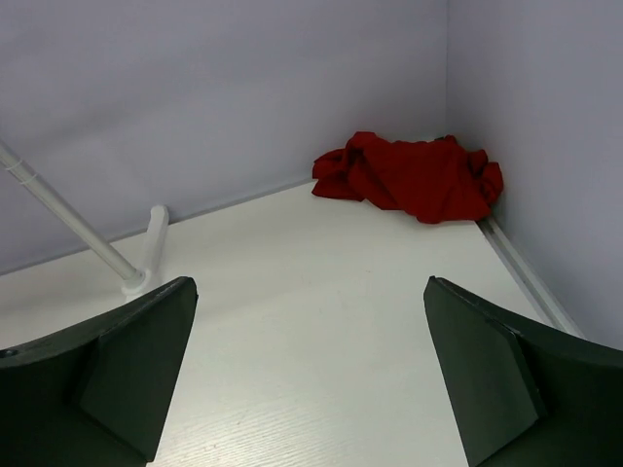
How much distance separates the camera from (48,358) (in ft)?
0.232

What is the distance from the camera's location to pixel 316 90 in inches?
25.63

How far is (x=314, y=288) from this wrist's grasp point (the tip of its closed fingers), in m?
0.425

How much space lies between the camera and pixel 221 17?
1.809ft

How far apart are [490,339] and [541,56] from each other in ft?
1.421

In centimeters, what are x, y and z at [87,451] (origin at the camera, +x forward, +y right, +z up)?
(8.0, -4.6, -4.6)

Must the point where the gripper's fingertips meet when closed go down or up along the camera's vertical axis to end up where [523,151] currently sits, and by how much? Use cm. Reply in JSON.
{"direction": "up", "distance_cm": 12.6}

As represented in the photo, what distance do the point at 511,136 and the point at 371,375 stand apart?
1.190 feet

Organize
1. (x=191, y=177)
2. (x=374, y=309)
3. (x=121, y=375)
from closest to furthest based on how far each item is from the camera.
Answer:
(x=121, y=375) < (x=374, y=309) < (x=191, y=177)

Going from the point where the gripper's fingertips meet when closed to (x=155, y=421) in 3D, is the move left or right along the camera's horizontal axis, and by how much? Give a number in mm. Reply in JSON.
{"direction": "left", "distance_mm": 46}

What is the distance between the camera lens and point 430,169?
1.948 feet

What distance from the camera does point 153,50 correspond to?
1.861ft

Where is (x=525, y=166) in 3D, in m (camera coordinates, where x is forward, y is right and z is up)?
(0.499, 0.285, 0.086)

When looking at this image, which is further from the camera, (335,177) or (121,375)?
(335,177)

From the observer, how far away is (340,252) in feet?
1.985

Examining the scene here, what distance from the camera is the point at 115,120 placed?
63.2 centimetres

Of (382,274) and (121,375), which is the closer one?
(121,375)

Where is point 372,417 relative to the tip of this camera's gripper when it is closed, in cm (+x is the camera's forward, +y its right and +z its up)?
(28.1, 7.2, -18.9)

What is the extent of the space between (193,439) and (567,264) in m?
0.504

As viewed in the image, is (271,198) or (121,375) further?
(271,198)

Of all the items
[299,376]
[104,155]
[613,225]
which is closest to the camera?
[613,225]

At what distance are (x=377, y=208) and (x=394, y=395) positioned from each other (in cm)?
31.0

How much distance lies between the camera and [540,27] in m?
0.396

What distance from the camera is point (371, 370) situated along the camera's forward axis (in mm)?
467

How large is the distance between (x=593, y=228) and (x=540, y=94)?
6.22 inches

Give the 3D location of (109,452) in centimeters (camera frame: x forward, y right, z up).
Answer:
(8.8, -4.6, -5.1)

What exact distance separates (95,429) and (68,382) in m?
0.017
